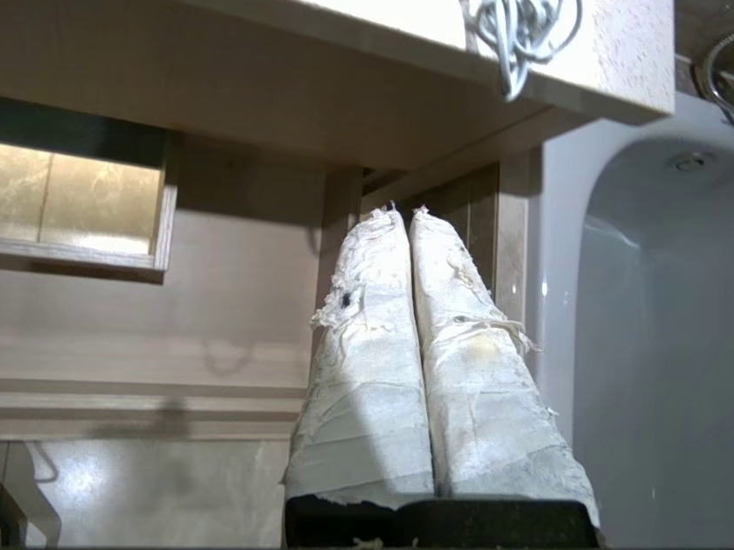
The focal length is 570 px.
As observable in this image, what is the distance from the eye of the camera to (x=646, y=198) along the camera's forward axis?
106.2 cm

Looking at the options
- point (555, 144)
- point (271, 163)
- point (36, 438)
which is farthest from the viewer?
point (271, 163)

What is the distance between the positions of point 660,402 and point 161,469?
100.3 centimetres

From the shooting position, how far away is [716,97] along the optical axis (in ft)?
2.853

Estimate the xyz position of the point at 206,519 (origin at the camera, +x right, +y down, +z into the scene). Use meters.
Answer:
(-0.311, 0.469, 1.082)

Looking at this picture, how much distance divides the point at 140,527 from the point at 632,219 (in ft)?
3.685

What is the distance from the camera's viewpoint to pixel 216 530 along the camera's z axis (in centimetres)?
109.0

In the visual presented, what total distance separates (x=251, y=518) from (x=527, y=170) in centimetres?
85.2

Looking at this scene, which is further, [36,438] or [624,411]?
[624,411]

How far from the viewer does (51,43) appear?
44.9cm

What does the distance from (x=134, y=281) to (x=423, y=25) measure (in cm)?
60.1

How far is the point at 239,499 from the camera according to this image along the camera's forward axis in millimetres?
1112

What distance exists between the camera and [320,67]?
1.506 ft

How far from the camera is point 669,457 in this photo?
3.754 ft

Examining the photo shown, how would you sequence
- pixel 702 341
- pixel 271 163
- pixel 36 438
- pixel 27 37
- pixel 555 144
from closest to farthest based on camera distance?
pixel 27 37 < pixel 36 438 < pixel 555 144 < pixel 271 163 < pixel 702 341

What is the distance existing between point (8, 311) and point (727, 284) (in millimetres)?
1219

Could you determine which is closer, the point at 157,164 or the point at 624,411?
the point at 157,164

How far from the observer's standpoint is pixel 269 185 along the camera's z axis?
0.913m

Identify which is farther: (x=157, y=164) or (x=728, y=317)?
(x=728, y=317)

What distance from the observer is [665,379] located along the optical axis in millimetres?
1174

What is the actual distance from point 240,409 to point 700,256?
933mm

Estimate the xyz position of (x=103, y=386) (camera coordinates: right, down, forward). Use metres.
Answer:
(-0.366, 0.153, 0.774)

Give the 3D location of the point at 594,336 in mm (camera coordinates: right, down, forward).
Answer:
(456, 122, 1147)
